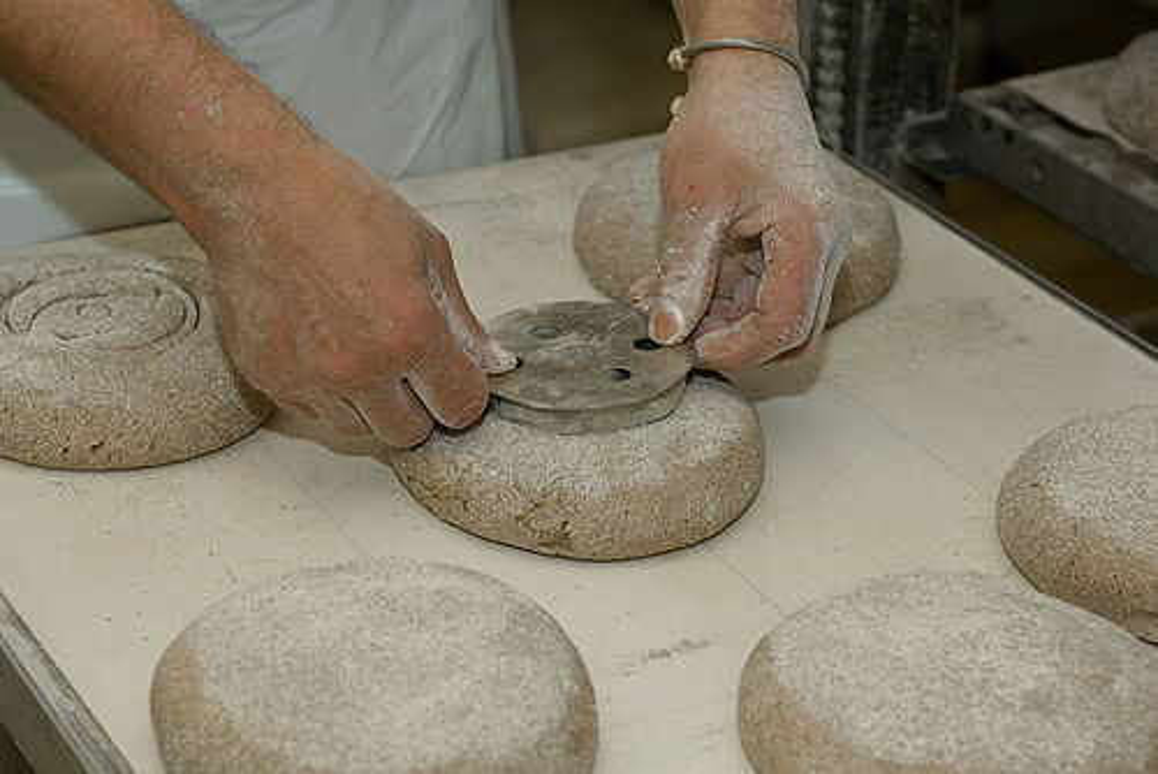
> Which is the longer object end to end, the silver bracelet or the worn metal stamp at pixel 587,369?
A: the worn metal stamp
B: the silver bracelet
A
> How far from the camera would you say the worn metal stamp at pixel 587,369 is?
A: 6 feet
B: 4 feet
B
